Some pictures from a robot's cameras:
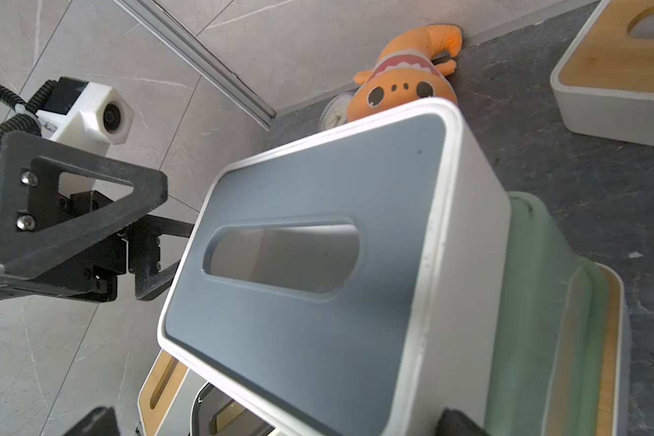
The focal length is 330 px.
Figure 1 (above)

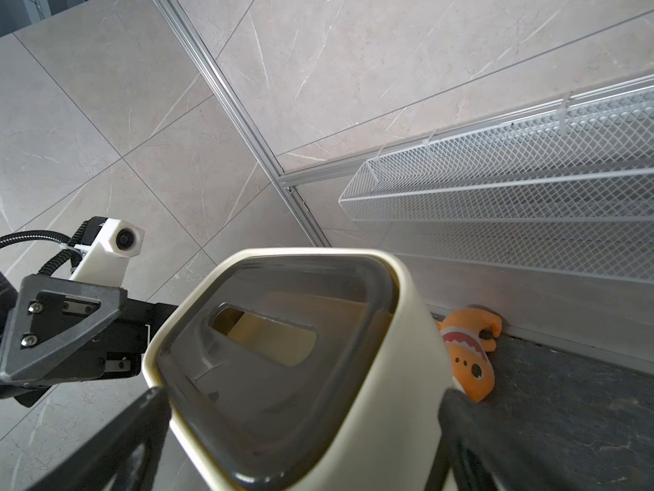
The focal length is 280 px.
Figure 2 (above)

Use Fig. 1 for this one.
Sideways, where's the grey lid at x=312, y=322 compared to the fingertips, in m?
0.010 meters right, approximately.
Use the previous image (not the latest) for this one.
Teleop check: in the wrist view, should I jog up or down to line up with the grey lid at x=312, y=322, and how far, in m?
About 0.007 meters up.
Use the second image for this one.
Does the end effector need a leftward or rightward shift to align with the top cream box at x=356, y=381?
right
